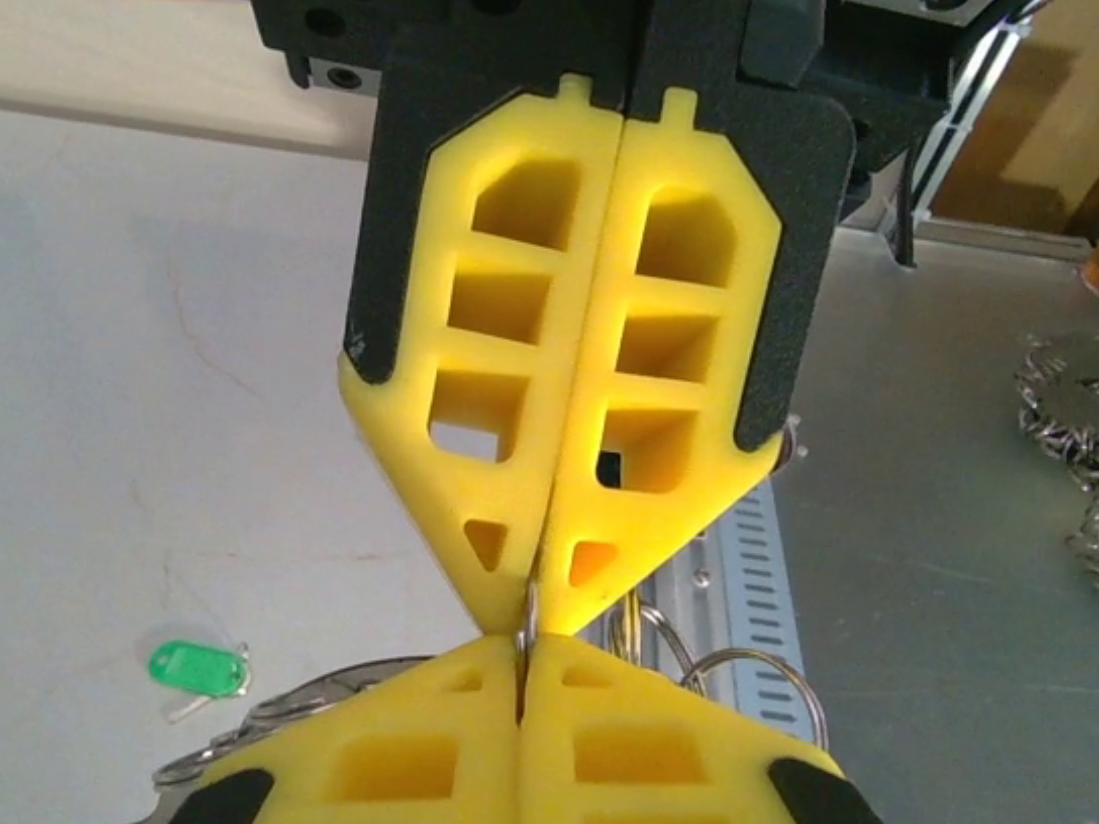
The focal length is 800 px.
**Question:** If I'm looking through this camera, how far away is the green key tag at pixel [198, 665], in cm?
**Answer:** 39.5 centimetres

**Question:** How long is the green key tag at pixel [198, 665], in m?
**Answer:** 0.051 metres

